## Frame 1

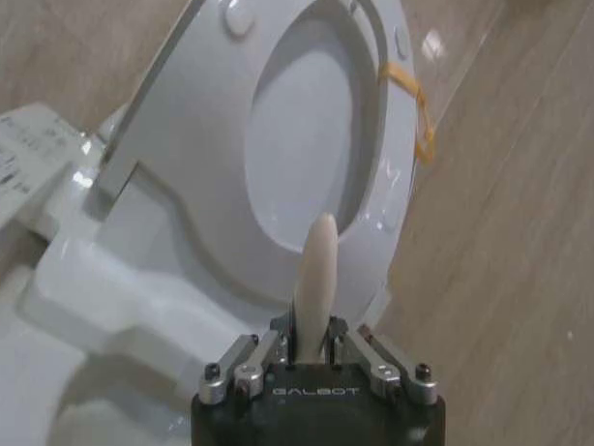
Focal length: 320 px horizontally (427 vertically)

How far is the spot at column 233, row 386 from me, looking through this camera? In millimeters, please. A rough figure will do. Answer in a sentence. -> The photo places the spot at column 233, row 386 at a depth of 123 millimetres.
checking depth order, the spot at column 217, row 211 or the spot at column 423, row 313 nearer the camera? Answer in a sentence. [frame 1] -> When the spot at column 217, row 211 and the spot at column 423, row 313 are compared by distance to the camera, the closer is the spot at column 217, row 211.
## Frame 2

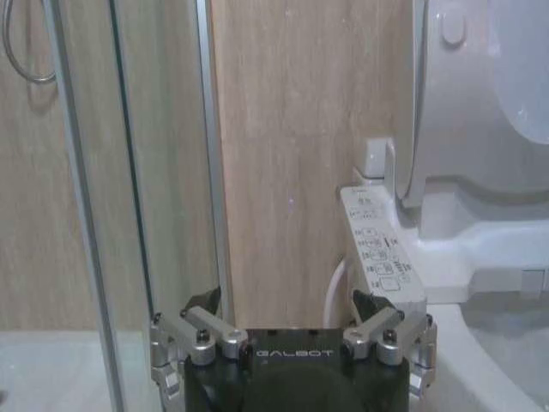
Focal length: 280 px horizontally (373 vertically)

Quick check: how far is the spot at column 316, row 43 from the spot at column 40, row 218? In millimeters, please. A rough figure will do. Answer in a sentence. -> Going straight from the spot at column 316, row 43 to the spot at column 40, row 218 covers 919 millimetres.
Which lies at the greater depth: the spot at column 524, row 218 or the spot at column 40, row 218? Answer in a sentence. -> From the camera's viewpoint, the farther of the spot at column 524, row 218 and the spot at column 40, row 218 is the spot at column 40, row 218.
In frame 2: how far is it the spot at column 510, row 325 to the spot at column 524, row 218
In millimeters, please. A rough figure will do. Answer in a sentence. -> Going straight from the spot at column 510, row 325 to the spot at column 524, row 218 covers 139 millimetres.
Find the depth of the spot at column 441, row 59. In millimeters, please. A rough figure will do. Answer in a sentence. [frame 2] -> The spot at column 441, row 59 appears at a camera distance of 385 millimetres.
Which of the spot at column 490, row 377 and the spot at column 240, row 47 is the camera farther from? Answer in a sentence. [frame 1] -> Between the spot at column 240, row 47 and the spot at column 490, row 377, the one that lies farther from the camera is the spot at column 490, row 377.
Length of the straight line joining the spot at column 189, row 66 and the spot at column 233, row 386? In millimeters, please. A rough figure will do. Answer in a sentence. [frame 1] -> The distance from the spot at column 189, row 66 to the spot at column 233, row 386 is 277 millimetres.
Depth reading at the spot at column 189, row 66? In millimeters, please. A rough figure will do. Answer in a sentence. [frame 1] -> Looking through the camera, the spot at column 189, row 66 is about 323 millimetres away.
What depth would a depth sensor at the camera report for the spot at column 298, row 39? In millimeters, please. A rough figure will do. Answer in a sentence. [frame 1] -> The z-distance from the camera to the spot at column 298, row 39 is 468 millimetres.
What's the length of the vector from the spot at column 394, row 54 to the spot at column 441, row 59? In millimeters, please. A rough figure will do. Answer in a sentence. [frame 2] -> The 3D distance between the spot at column 394, row 54 and the spot at column 441, row 59 comes to 362 millimetres.
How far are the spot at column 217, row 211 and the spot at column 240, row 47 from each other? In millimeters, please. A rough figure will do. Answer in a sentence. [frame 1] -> The 3D distance between the spot at column 217, row 211 and the spot at column 240, row 47 comes to 142 millimetres.
